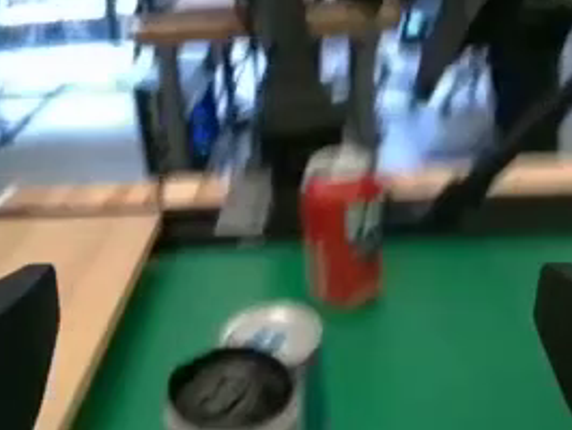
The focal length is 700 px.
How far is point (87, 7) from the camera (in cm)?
357.1
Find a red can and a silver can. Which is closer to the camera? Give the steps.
Red can: at (340, 192), depth ≈ 53.3 cm
Silver can: at (235, 392), depth ≈ 28.6 cm
Depths: 28.6 < 53.3
Closer to the camera: silver can
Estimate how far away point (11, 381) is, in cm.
8.8
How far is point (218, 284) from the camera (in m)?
0.642
